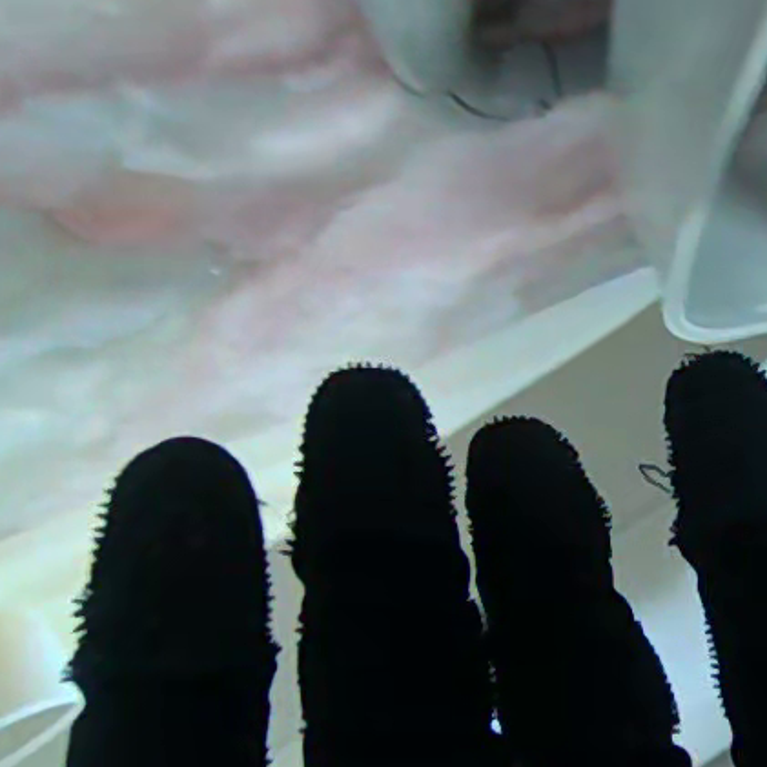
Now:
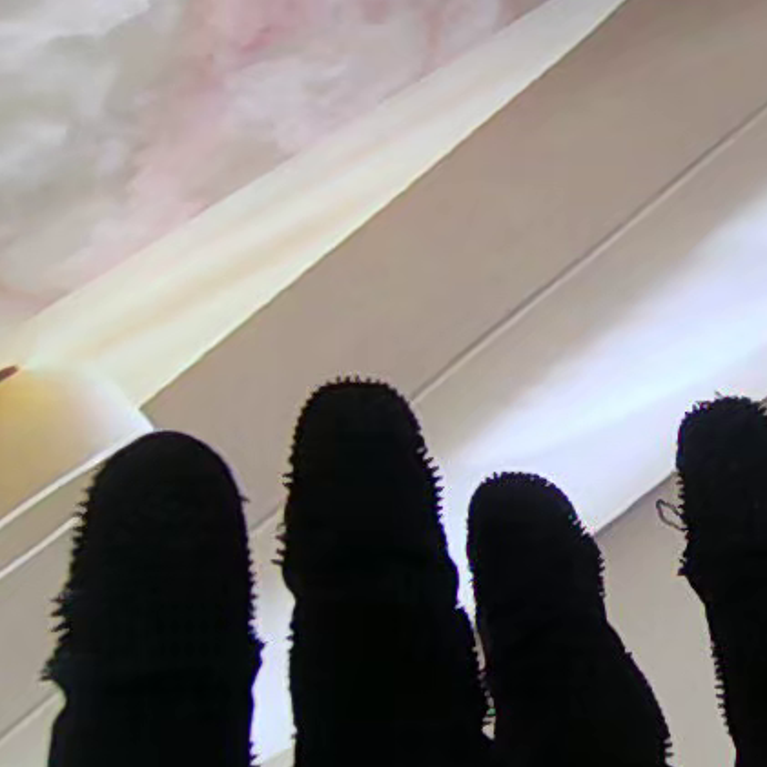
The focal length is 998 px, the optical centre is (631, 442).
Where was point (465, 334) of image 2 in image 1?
hidden
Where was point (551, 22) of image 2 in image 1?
[566, 321]
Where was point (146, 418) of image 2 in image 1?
hidden
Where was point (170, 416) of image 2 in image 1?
hidden
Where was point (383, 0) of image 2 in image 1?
[397, 308]
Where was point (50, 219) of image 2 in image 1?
[17, 477]
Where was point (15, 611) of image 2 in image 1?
out of view
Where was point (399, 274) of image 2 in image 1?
hidden
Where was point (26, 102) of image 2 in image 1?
[6, 396]
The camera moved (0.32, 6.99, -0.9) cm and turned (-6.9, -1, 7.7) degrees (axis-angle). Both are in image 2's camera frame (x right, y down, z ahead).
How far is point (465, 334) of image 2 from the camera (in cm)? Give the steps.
In image 1: hidden, so can't triangulate
Depth by eye ≈ 35.7 cm
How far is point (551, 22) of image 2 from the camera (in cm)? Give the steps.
In image 1: (566, 321)
Lens distortion: small
Corrected for the turn = (566, 321) rotated by (6.9, 1, -7.7) degrees = (558, 206)
Parallax in y = 206 − 22 = 184 px
Pixels from centre = 206 − 442 = -236 px
Depth = (focal length × move down − pixels from centre × move ahead) ÷ parallax = (998 × 6.99 − (-236) × (-0.9)) ÷ 184 = (6976.02 − 212.4) ÷ 184 = 6763.62 ÷ 184 = 36.8 cm
